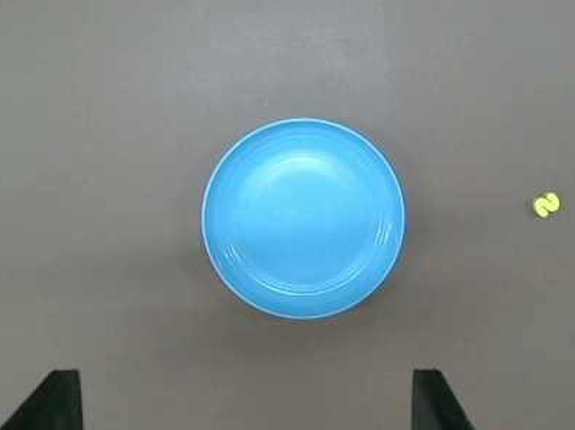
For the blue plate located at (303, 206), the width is 196mm.
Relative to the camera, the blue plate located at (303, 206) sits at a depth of 564mm.
